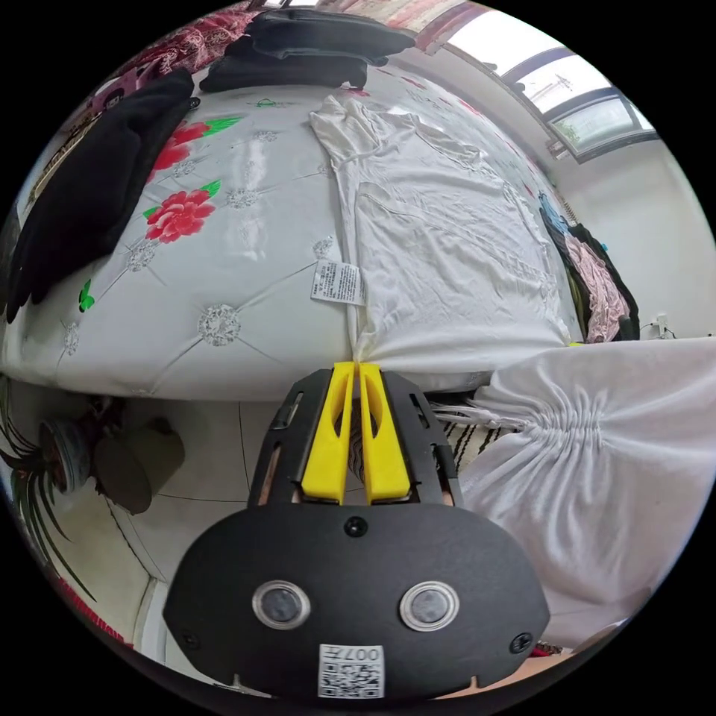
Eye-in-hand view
**Question:** Camera-wise, point x=406, y=306 or point x=284, y=460, which is closer?
**Answer:** point x=284, y=460

**Question:** Camera distance of point x=410, y=240? In millimetres, please.
**Answer:** 226

**Question:** Depth reading at point x=208, y=274? In millimetres, please.
**Answer:** 154

**Question:** What's the distance between point x=174, y=343 and point x=410, y=240? In millimetres, please.
**Answer:** 277

**Question:** In terms of distance to the camera, which is greater: point x=528, y=288 or point x=174, y=343?
**Answer:** point x=528, y=288

